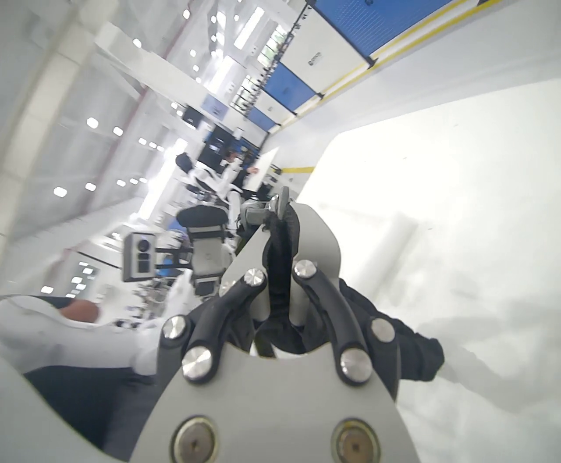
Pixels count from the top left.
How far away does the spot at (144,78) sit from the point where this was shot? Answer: 3.97 meters
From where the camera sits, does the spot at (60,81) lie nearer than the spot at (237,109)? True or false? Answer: True
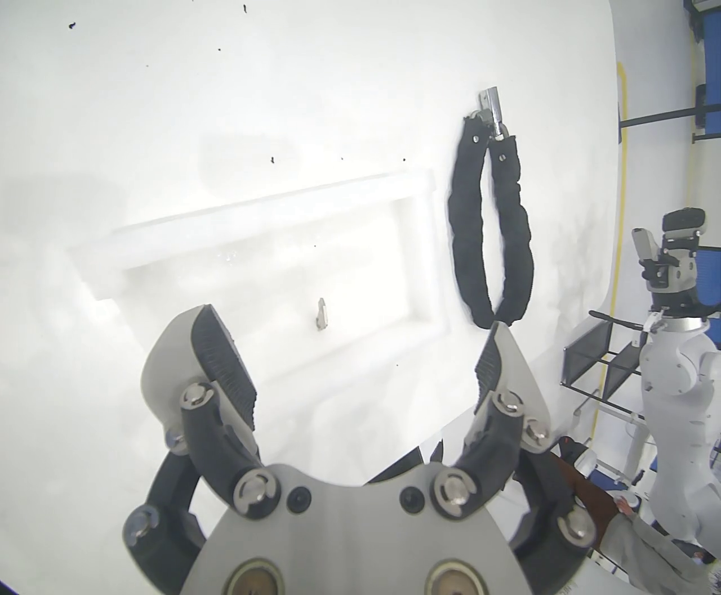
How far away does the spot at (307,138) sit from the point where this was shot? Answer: 0.22 meters
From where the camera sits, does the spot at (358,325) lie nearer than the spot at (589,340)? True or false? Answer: True
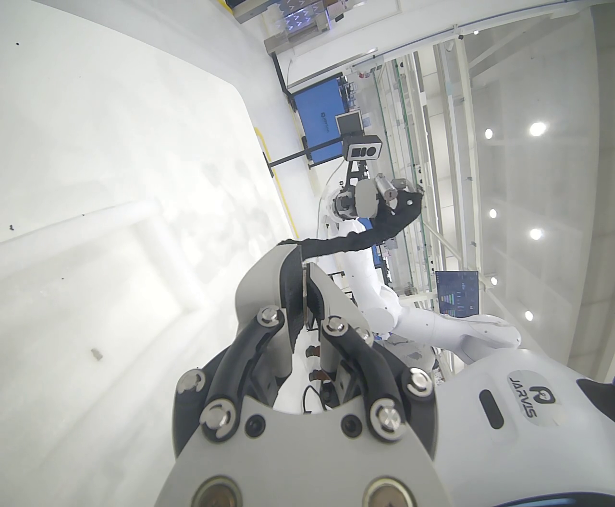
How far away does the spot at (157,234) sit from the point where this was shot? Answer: 0.27 meters
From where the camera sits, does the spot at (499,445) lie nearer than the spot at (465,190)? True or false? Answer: True
